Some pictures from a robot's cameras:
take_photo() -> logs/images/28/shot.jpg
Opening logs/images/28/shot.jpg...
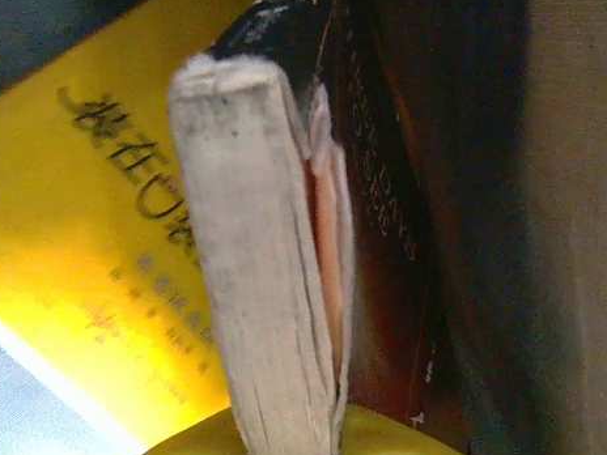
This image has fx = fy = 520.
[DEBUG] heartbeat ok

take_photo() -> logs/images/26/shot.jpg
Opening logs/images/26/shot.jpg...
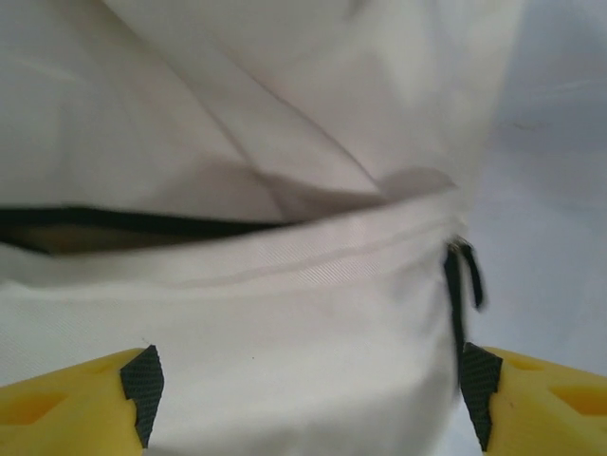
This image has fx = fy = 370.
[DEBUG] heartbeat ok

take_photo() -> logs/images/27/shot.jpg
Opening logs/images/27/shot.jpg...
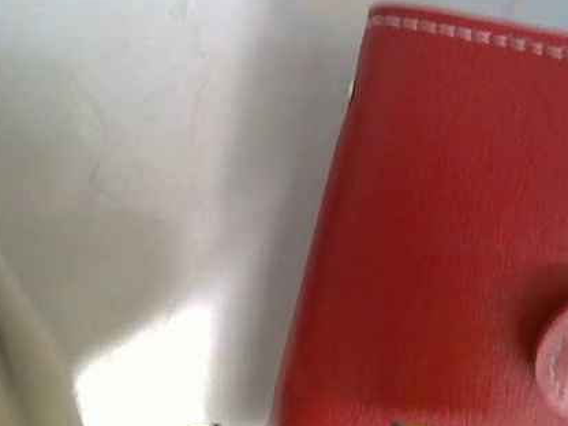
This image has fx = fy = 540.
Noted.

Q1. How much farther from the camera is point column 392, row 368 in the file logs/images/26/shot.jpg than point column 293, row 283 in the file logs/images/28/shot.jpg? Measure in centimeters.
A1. 17.0 centimeters

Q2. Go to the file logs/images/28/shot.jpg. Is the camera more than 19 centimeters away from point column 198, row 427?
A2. No

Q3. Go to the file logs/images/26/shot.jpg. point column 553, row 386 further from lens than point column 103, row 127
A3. No

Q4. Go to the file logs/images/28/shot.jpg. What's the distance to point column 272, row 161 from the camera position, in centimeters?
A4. Approx. 5.4 centimeters

